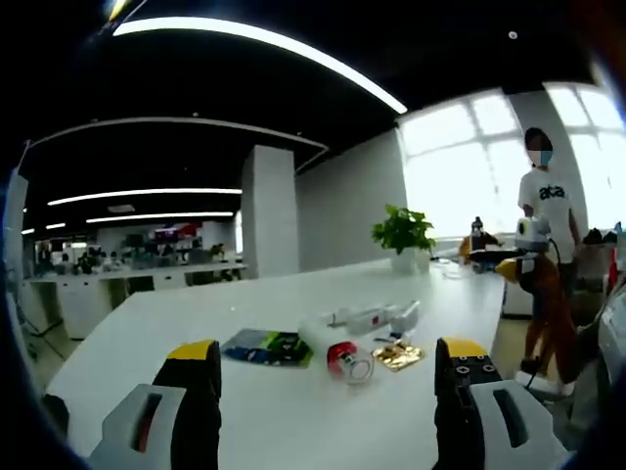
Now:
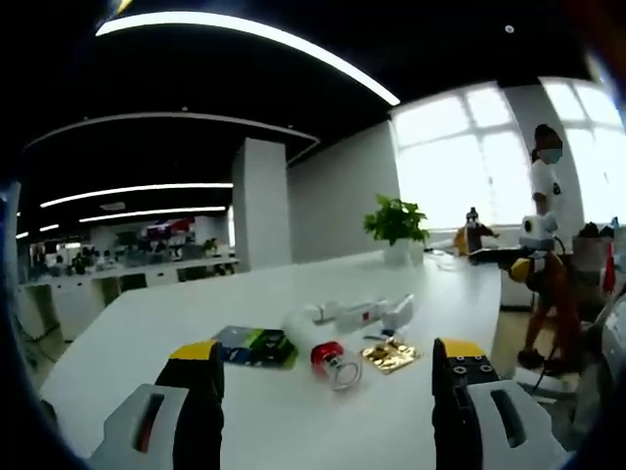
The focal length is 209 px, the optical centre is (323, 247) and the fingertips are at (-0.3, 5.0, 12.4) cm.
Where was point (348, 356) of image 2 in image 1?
[361, 354]
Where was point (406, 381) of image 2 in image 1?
[412, 379]
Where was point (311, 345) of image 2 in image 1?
[326, 345]
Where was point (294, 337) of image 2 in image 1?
[309, 339]
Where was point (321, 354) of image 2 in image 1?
[336, 353]
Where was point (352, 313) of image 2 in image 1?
[363, 318]
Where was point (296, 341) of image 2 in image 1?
[311, 342]
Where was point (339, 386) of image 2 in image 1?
[354, 380]
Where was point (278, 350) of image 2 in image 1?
[294, 351]
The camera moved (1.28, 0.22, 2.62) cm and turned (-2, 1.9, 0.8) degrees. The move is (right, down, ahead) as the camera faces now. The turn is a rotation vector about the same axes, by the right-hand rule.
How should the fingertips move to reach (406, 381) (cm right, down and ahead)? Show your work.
Same point in image 1: (412, 379)
Lens distortion: too large to triangulate
Depth by eye ≈ 18.0 cm
Right of the camera ≈ 9.0 cm
Down from the camera ≈ 14.6 cm
From the fingertips = (right, down, depth) - fingertips = (9.0, 14.6, 18.0) - (-0.3, 5.0, 12.4) = (9.3, 9.6, 5.6) cm
If I closed now, would that point be between the fingertips? no
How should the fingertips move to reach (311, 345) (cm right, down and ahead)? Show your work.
Same point in image 1: (326, 345)
Lens distortion: too large to triangulate
Depth by eye ≈ 23.6 cm
Right of the camera ≈ -1.5 cm
Down from the camera ≈ 12.0 cm
From the fingertips = (right, down, depth) - fingertips = (-1.5, 12.0, 23.6) - (-0.3, 5.0, 12.4) = (-1.2, 7.0, 11.2) cm
If I closed now, would that point be between the fingertips? no
